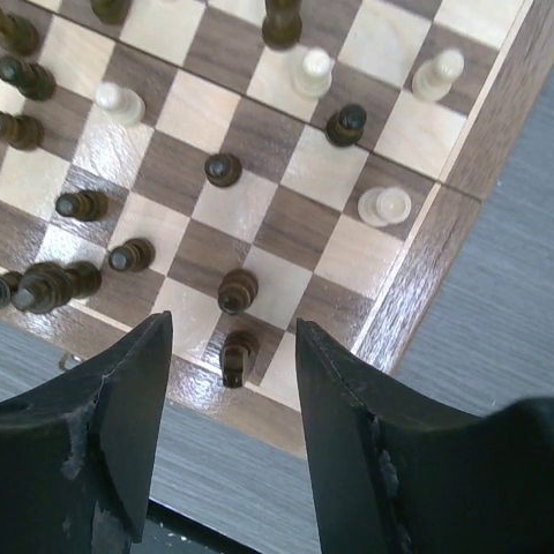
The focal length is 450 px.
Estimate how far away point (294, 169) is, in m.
0.199
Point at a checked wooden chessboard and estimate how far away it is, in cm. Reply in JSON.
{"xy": [218, 92], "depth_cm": 19.8}
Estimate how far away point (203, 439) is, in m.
0.246
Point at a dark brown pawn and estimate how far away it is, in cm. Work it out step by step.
Pixel: (239, 287)
Opposite edges: (220, 284), (253, 300)
Size in the image = sqrt((253 - 220)^2 + (300 - 284)^2) = 37 px
Actual size: about 1.5 cm
Distance from the camera = focal length * actual size / size in the image = 450 * 1.5 / 37 = 18.2 cm
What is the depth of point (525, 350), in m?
0.226
